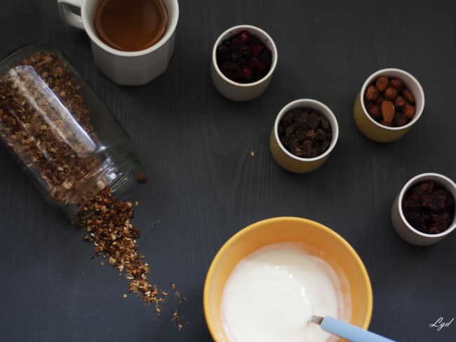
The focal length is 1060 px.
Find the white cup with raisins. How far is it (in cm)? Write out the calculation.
Location: (243, 62)
Edges: (233, 100), (252, 26)
Apparent size = sqrt((252 - 233)**2 + (100 - 26)**2) = 76 px
Physical size ~ 6.4 cm
Distance = focal length * physical size / apparent size = 1060 * 6.4 / 76 = 89.3 cm
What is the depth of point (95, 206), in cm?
88.0
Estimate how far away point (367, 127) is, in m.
0.89
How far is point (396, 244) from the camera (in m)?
0.90
